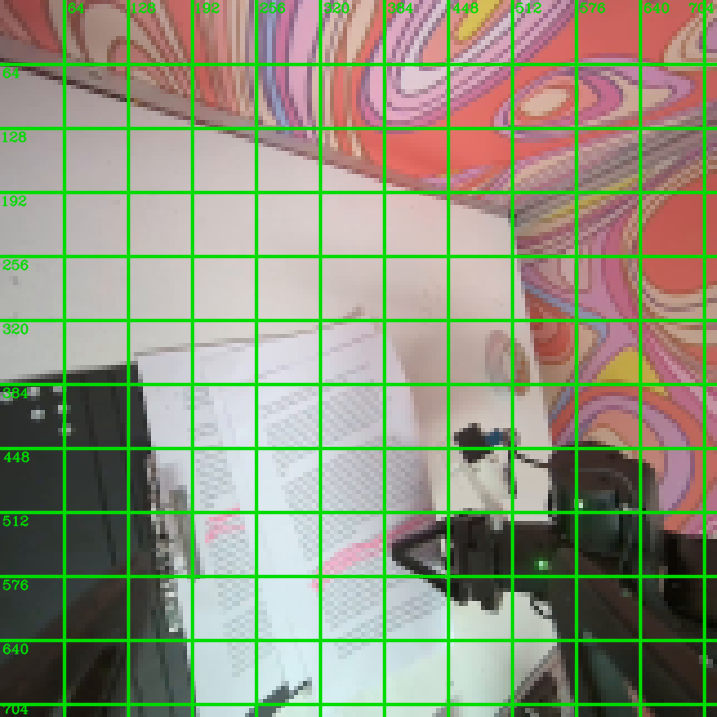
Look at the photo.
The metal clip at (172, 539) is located 11.3in from the end effector's fingertips.
